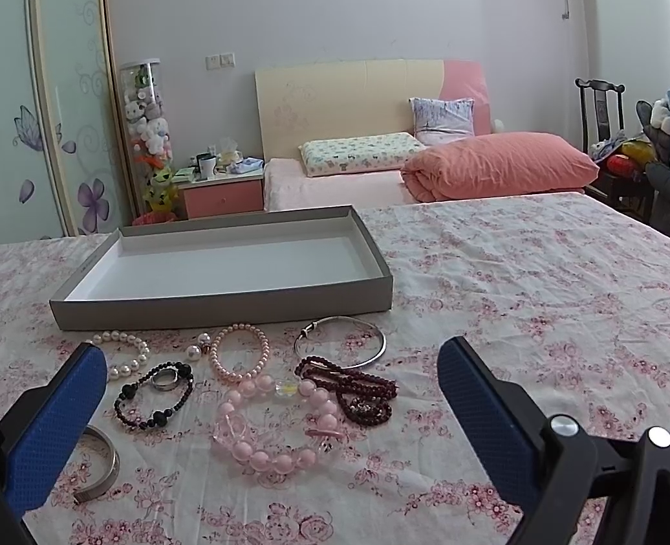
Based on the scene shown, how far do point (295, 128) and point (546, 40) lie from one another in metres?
2.02

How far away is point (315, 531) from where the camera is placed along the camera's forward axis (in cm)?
17.6

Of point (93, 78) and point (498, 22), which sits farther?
point (498, 22)

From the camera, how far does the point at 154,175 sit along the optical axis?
6.881ft

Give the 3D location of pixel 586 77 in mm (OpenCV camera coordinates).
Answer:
(2088, -1436, 2447)

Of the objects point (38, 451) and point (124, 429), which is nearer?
point (38, 451)

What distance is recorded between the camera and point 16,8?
940 millimetres

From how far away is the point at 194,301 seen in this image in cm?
32.7

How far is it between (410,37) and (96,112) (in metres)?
1.95

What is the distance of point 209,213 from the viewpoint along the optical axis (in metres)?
2.10

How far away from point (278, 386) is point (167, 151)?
7.161 ft

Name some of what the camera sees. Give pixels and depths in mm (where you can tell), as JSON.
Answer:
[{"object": "ring", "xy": [173, 384]}, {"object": "white pearl bracelet", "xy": [129, 356]}, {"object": "large pink bead bracelet", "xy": [274, 424]}, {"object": "silver cuff", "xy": [103, 463], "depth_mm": 202}, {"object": "thin silver bangle", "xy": [340, 341]}, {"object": "pink pearl bracelet", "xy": [240, 353]}]

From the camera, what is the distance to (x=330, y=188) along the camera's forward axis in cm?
177.9

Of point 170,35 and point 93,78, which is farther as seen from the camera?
point 170,35

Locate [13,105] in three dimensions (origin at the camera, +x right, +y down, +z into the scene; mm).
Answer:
(-1211, -615, 1051)

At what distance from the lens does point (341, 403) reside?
259 mm

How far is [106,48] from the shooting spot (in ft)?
5.98

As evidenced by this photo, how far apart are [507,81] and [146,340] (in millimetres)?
2833
